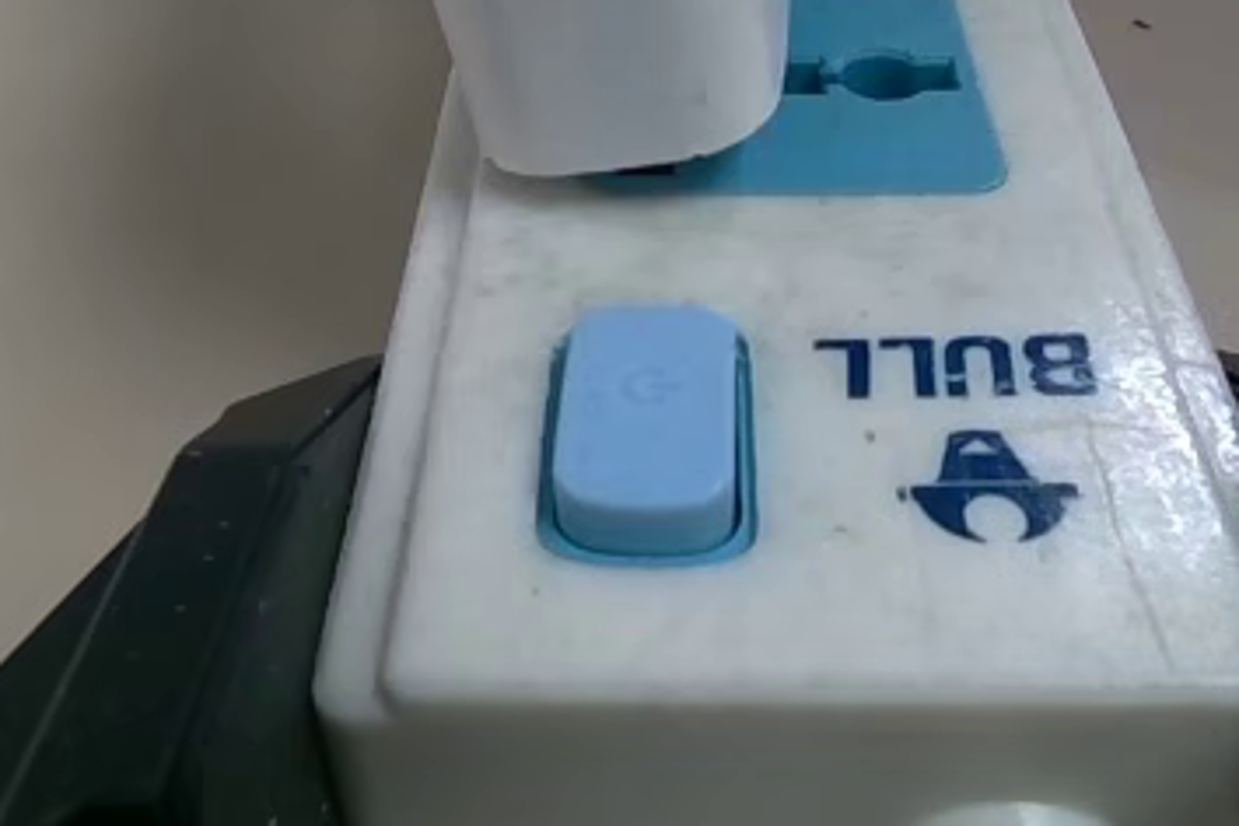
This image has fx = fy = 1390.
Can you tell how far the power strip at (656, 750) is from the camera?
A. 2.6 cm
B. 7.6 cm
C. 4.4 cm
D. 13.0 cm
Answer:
B
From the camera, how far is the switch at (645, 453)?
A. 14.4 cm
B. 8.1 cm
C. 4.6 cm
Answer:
B
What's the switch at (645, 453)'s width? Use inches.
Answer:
0.4 in
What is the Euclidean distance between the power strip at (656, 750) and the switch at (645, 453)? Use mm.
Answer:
17 mm
